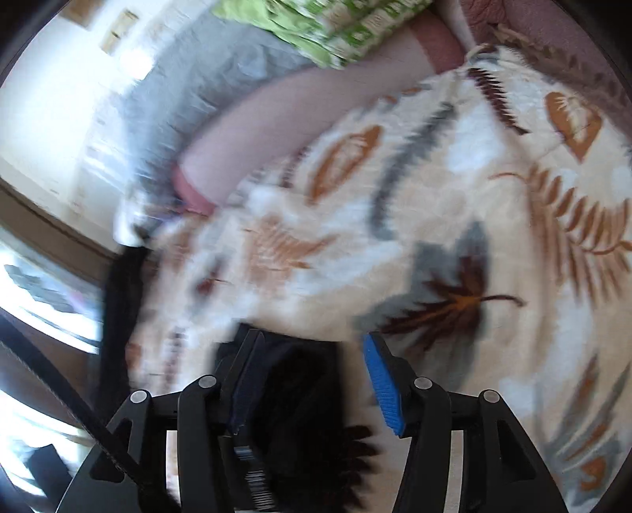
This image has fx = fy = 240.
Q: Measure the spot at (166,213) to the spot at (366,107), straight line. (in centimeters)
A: Estimated: 62.3 cm.
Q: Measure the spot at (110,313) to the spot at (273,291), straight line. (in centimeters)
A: Estimated: 60.5 cm.
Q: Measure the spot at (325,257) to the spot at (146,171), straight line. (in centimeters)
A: Estimated: 57.6 cm.
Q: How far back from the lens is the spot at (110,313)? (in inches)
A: Maybe 20.9 in.
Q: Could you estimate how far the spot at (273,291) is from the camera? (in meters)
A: Depth: 0.307 m.
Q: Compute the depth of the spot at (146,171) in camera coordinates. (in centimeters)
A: The camera is 50.4 cm from the spot at (146,171).
